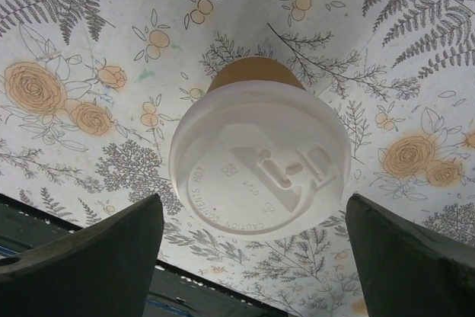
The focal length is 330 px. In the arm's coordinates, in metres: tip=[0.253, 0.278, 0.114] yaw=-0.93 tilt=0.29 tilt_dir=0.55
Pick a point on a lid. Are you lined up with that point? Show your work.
Lid: at (261, 160)
Going straight down, the gripper lands at: (253, 189)
Error right in the image ≈ 0.004 m
Error up in the image ≈ 0.017 m
Image right, in the arm's axes = (cos(yaw), sin(yaw)) = (cos(-0.93), sin(-0.93)) = (0.598, -0.802)
Image up, in the arm's axes = (-sin(yaw), cos(yaw)) = (0.802, 0.598)
Move = error right × image right + error up × image up = 0.004 × (0.598, -0.802) + 0.017 × (0.802, 0.598) = (0.016, 0.007) m
New position = tip + move = (0.253, 0.278) + (0.016, 0.007) = (0.269, 0.285) m
Distance to move = √(0.016² + 0.007²) = 0.017 m
Lined up (within 0.02 m)? 0.017 < 0.02, so yes
